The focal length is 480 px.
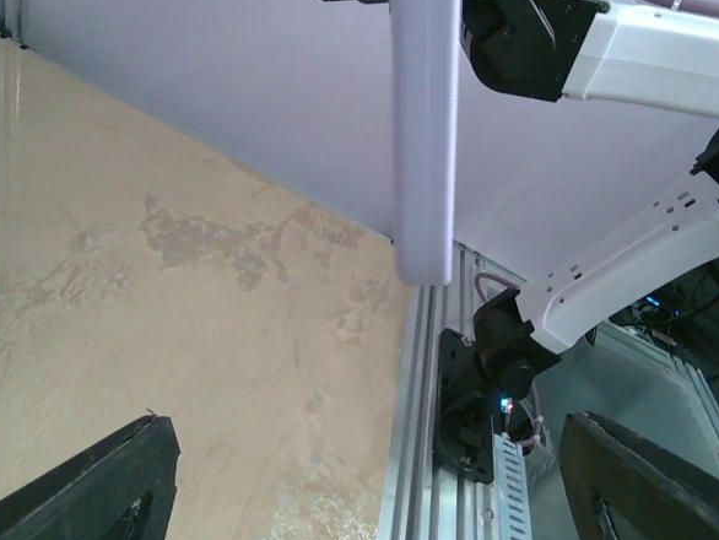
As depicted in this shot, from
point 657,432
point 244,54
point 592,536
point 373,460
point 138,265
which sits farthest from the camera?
point 657,432

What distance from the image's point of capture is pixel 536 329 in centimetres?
45.0

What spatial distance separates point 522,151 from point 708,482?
2.293 ft

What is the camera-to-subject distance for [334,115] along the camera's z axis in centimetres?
70.0

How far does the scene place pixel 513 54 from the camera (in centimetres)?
27.1

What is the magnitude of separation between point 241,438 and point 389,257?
36.9cm

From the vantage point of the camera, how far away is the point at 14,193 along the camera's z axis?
0.48 m

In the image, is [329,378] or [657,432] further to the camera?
[657,432]

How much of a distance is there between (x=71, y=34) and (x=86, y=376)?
0.56 m

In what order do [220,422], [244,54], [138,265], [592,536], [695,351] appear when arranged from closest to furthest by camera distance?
[592,536], [220,422], [138,265], [244,54], [695,351]

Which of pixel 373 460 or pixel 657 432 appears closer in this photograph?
pixel 373 460

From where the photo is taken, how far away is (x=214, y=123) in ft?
2.40

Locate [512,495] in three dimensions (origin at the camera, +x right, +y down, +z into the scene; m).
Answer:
(0.163, 0.240, 0.506)

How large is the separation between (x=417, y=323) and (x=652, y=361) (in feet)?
1.71

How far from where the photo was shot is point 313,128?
716 mm

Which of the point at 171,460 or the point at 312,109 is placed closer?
the point at 171,460

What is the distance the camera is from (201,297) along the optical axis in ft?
1.64

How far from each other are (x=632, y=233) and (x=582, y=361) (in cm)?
40.1

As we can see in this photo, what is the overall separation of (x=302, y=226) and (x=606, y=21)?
1.499 feet

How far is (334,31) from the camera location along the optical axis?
63.3 cm

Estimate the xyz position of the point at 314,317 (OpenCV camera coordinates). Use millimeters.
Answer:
(-52, 55, 555)

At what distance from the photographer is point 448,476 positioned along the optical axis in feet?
1.60

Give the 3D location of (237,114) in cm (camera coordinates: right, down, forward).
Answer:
(-18.3, -23.3, 71.9)
